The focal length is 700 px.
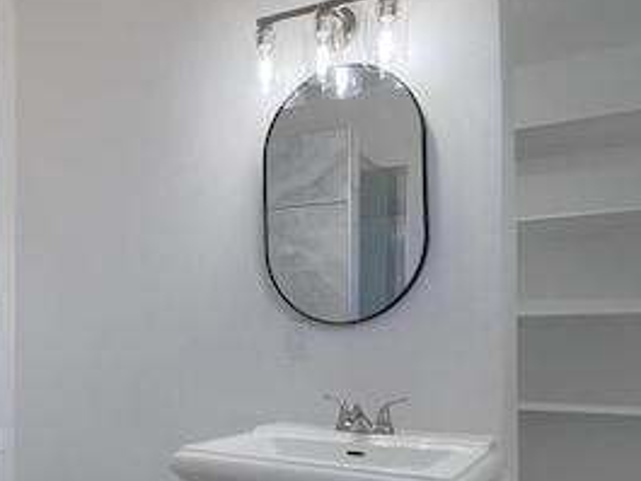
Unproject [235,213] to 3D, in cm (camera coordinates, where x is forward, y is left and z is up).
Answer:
(222, 28, 8)

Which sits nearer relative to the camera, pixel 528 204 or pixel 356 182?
pixel 356 182

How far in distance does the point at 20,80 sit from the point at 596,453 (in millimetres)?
3019

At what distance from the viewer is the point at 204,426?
85.2 inches

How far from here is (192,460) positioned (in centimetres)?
156

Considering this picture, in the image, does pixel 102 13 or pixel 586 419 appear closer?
pixel 102 13

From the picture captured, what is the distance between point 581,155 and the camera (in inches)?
143

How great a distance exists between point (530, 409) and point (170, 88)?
2.11 metres

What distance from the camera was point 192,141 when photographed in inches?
91.0

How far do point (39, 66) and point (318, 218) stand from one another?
52.1 inches

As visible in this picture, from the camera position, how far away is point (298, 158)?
2145 millimetres

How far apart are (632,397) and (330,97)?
217 centimetres

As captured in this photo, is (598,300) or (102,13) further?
(598,300)

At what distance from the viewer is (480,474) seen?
1.56 meters

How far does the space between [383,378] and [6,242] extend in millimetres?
1534

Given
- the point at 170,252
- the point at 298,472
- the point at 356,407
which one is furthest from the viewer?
the point at 170,252

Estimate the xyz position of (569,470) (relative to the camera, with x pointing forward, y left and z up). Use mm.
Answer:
(3471, -1142, -1101)

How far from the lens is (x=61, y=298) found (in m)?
2.44

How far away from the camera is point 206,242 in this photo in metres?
2.24

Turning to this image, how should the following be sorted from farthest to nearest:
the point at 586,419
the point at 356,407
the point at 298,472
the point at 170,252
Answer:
the point at 586,419, the point at 170,252, the point at 356,407, the point at 298,472

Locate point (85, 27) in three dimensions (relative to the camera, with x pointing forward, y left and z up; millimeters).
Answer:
(2559, 866, 770)

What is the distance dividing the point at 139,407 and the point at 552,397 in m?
2.13

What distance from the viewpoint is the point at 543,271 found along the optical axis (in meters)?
3.63
